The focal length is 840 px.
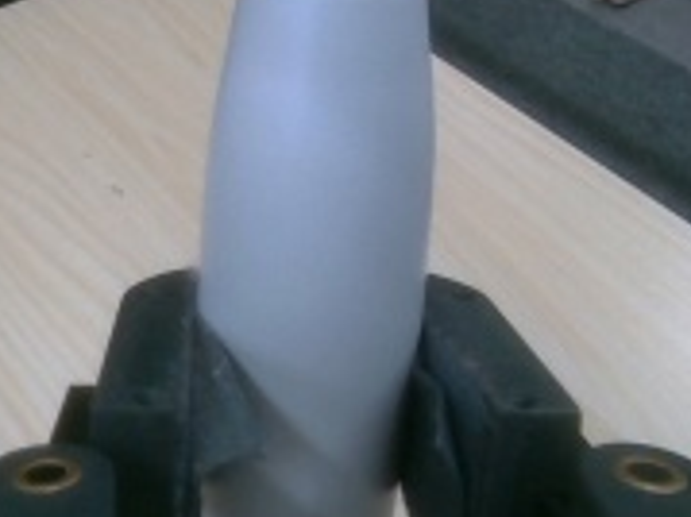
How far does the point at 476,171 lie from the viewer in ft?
1.422

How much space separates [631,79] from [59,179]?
137.2cm

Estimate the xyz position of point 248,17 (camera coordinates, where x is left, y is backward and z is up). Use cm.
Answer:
(1.0, -8.3, 2.4)

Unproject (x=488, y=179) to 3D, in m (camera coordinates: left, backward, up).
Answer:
(-0.069, -0.430, 0.039)

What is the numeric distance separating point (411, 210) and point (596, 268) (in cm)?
32.7

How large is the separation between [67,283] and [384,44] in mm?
311

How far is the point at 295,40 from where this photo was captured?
80 millimetres

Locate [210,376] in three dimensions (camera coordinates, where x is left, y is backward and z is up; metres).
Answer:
(0.015, -0.089, -0.013)

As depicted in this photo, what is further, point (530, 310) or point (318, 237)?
point (530, 310)

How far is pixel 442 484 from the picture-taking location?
8.4 cm

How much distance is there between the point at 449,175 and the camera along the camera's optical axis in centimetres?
42.9

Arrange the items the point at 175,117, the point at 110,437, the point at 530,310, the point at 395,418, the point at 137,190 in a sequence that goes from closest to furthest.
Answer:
1. the point at 110,437
2. the point at 395,418
3. the point at 530,310
4. the point at 137,190
5. the point at 175,117

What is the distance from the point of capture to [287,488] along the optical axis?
0.091 meters

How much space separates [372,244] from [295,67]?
1.9 cm

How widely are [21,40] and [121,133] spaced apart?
0.109 m

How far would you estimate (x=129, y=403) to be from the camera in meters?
0.071

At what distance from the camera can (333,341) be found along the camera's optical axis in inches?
3.41

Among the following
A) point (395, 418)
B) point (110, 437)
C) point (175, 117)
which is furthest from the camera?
point (175, 117)

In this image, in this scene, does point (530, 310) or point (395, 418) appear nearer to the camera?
point (395, 418)

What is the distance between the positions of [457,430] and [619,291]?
32.4cm

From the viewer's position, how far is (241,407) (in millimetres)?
89

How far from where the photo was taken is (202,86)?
0.462 metres

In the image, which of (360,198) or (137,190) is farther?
(137,190)
